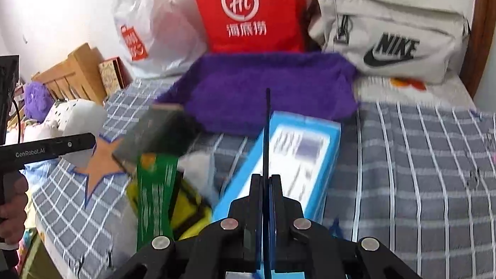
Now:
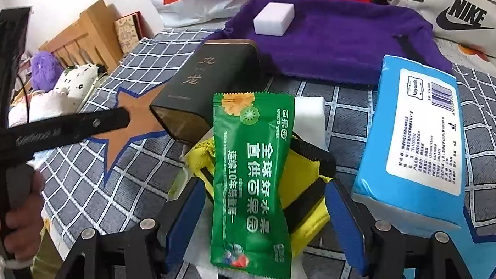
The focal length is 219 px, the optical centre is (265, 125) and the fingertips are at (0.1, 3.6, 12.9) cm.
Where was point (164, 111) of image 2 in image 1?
[119, 160]
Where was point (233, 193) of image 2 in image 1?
[146, 215]
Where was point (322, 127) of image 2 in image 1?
[206, 177]
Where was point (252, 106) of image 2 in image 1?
[154, 163]
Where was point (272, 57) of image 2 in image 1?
[196, 118]
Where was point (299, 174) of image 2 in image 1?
[184, 208]
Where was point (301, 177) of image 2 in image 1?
[185, 210]
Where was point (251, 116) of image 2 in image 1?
[153, 170]
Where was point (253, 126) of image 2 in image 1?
[154, 176]
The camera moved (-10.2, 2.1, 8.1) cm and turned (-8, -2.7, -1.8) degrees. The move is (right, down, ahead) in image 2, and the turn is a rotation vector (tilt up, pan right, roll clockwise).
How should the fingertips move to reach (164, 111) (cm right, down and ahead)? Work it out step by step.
Same point in image 1: (119, 160)
Lens distortion: too large to triangulate
Depth ≈ 19.7 cm
Right of the camera ≈ -9.9 cm
Down from the camera ≈ -1.4 cm
Offset = (right, down, depth) - fingertips = (-9.9, -1.4, 19.7) - (0.1, 3.6, 12.9) = (-10.0, -5.0, 6.8) cm
Between the fingers? no
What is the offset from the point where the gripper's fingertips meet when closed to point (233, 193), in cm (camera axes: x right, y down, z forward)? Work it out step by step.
Same point in image 1: (146, 215)
Lens distortion: too large to triangulate
Depth ≈ 13.2 cm
Right of the camera ≈ -2.0 cm
Down from the camera ≈ 4.3 cm
Offset = (right, down, depth) - fingertips = (-2.0, 4.3, 13.2) - (0.1, 3.6, 12.9) = (-2.1, 0.7, 0.3) cm
Between the fingers? maybe
